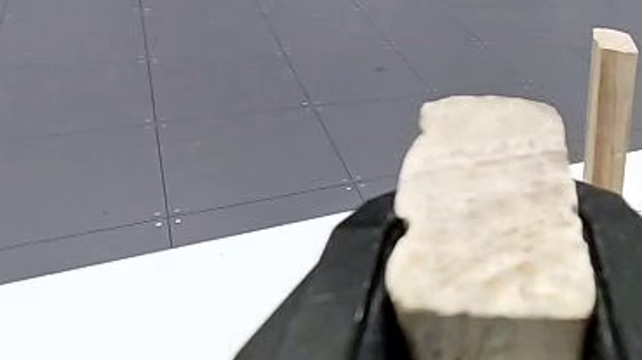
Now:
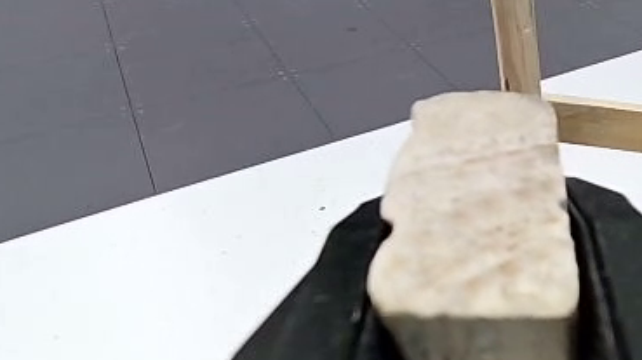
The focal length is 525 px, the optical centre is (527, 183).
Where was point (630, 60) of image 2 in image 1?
out of view
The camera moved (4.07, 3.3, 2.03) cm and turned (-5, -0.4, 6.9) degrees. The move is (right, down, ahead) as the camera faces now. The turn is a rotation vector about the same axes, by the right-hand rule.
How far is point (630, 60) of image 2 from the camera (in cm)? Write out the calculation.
Match in image 1: out of view, so can't triangulate
Depth by eye ~ 60.3 cm
